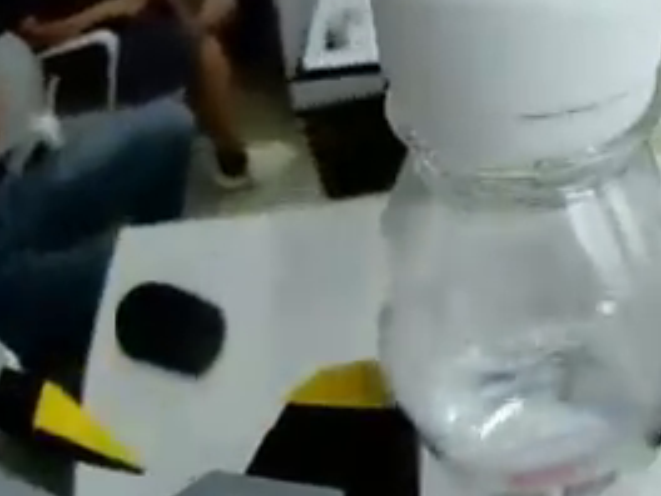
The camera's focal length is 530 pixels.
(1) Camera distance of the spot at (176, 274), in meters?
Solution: 0.440 meters
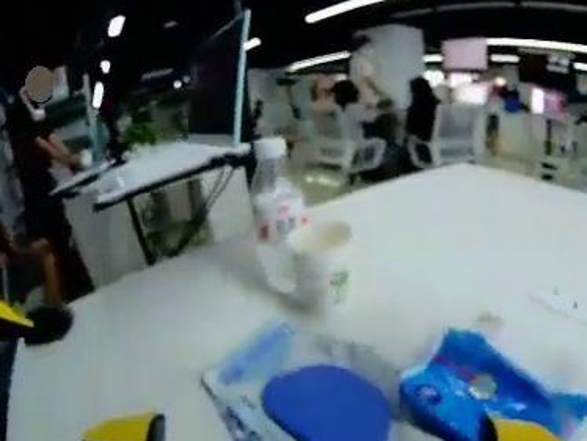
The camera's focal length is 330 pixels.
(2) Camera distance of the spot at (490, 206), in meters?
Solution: 0.587 meters
